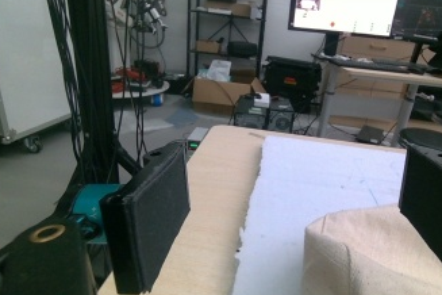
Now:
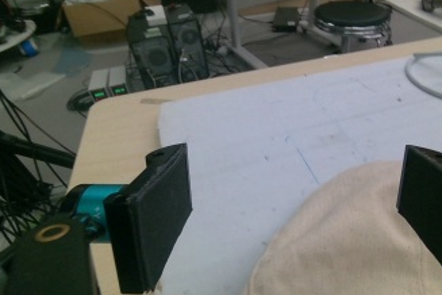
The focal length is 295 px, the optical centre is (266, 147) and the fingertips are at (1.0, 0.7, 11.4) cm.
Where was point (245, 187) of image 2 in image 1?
[321, 197]
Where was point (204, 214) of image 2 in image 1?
[286, 202]
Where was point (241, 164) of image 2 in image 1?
[321, 184]
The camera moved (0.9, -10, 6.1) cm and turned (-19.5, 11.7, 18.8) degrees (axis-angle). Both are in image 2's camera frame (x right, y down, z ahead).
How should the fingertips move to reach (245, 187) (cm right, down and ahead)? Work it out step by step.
Same point in image 1: (321, 197)
Lens distortion: small
Without the rotation = (321, 197) rotated by (19.5, -11.7, -18.8) degrees = (257, 87)
Disparity in y = 87 - 187 = -100 px
Pixels from centre = 87 - 147 = -60 px
Depth = (focal length * move down - pixels from centre * move ahead) / disparity = (295 * (-10) - (-60) * 6.1) / (-100) = (-2950 - (-366)) / (-100) = -2584 / (-100) = 25.8 cm
Right of the camera = (x - centre x) * depth / focal length = (245 - 266) * 25.8 / 295 = -1.8 cm
Down from the camera = (y - centre y) * depth / focal length = (187 - 147) * 25.8 / 295 = 3.5 cm
Offset = (right, down, depth) - fingertips = (-1.8, 3.5, 25.8) - (1.0, 0.7, 11.4) = (-2.8, 2.8, 14.4) cm
Would the fingertips close on that exact spot? no
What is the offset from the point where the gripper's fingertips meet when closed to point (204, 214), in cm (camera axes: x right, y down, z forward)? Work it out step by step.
Same point in image 1: (286, 202)
Lens distortion: small
Without the rotation = (286, 202) rotated by (19.5, -11.7, -18.8) degrees = (226, 103)
Disparity in y = 103 - 214 = -111 px
Pixels from centre = 103 - 147 = -44 px
Depth = (focal length * move down - pixels from centre * move ahead) / disparity = (295 * (-10) - (-44) * 6.1) / (-111) = (-2950 - (-268.4)) / (-111) = -2681.6 / (-111) = 24.2 cm
Right of the camera = (x - centre x) * depth / focal length = (204 - 266) * 24.2 / 295 = -5.1 cm
Down from the camera = (y - centre y) * depth / focal length = (214 - 147) * 24.2 / 295 = 5.5 cm
Offset = (right, down, depth) - fingertips = (-5.1, 5.5, 24.2) - (1.0, 0.7, 11.4) = (-6.1, 4.8, 12.8) cm
Would the fingertips close on that exact spot? no
